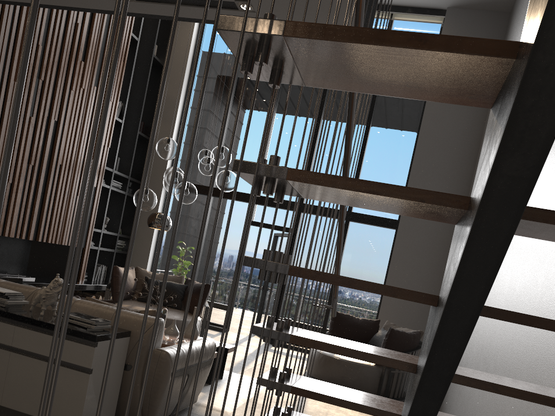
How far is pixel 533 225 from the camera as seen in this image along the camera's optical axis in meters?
1.14

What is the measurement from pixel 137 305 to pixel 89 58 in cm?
351

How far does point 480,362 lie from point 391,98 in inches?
237

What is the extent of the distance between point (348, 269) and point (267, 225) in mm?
1621

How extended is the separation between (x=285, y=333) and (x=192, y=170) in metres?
8.30

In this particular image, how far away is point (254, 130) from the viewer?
31.4ft

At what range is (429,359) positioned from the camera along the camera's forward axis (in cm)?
125

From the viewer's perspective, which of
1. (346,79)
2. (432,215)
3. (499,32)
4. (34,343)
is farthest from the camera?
(499,32)

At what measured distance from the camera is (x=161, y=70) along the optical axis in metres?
9.83

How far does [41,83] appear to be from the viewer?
21.9 feet

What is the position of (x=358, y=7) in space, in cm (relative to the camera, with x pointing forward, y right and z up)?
(178, 26, 64)

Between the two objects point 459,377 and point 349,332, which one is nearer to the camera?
point 459,377

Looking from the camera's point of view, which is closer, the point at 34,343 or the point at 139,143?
the point at 34,343

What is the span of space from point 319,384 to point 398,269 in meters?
6.58

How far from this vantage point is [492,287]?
4179 millimetres

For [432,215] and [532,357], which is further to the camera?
[532,357]

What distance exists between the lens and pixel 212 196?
9448 mm

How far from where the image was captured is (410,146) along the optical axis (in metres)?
8.86

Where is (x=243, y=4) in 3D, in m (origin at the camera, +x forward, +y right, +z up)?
(2.93, -0.18, 1.06)

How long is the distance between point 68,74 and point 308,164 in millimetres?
3992

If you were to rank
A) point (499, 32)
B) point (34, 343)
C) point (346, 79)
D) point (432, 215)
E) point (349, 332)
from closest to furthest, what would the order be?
1. point (346, 79)
2. point (432, 215)
3. point (34, 343)
4. point (349, 332)
5. point (499, 32)

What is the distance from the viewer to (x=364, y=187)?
1187 millimetres

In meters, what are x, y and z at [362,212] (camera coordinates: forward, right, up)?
(8.86, 1.46, -0.08)
